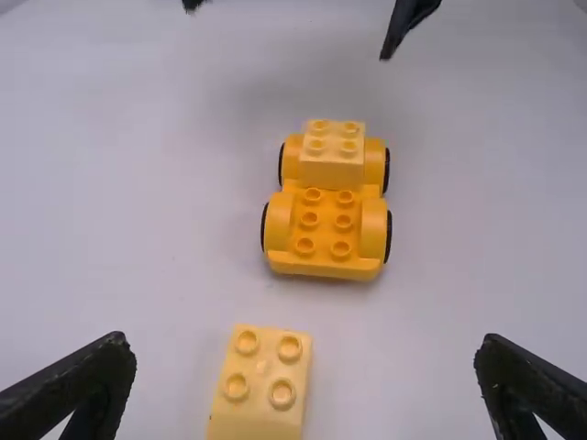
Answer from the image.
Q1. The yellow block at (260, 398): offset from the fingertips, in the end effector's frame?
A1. Left: 0.015 meters, down: 0.038 meters, forward: 0.015 meters.

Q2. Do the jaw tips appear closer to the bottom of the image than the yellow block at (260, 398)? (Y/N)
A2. N.

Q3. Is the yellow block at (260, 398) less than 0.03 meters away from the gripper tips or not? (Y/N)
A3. N.

